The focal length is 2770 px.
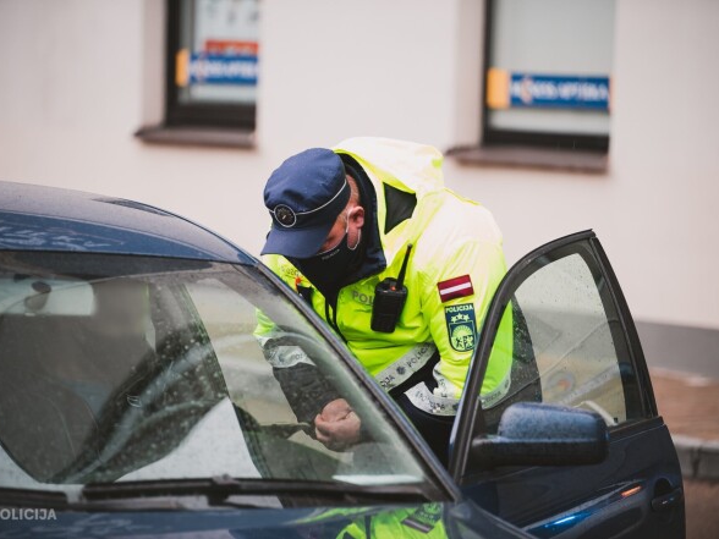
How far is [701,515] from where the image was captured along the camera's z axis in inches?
504

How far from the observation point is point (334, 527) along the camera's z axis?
517 centimetres

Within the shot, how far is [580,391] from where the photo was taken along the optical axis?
23.1ft

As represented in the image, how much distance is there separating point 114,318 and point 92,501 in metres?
1.00

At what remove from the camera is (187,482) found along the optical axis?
5307 mm

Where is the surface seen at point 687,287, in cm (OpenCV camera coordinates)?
(207, 12, 1748)

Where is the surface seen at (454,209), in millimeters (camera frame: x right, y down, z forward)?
(257, -162, 7493)

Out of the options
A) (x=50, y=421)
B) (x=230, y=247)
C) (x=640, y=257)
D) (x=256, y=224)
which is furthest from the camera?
(x=256, y=224)

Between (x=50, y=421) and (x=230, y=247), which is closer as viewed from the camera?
(x=50, y=421)

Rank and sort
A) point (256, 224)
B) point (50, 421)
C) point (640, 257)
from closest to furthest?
point (50, 421) → point (640, 257) → point (256, 224)

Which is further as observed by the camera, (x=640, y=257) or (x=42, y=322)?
(x=640, y=257)

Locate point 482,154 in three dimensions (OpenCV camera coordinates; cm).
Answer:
(86, -81, 1941)

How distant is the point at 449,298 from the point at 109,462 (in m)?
1.87

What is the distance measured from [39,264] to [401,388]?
5.79 feet

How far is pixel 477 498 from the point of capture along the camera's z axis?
6.05 meters

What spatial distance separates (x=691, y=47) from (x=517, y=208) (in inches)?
86.3

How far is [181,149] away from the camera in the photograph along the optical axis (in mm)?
22619

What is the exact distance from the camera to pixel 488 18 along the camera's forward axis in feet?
65.3

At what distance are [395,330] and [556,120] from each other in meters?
12.3

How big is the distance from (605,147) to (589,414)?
42.9 feet

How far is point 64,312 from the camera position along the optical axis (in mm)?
5982

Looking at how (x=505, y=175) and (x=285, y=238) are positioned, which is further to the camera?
(x=505, y=175)

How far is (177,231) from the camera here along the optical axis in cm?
654
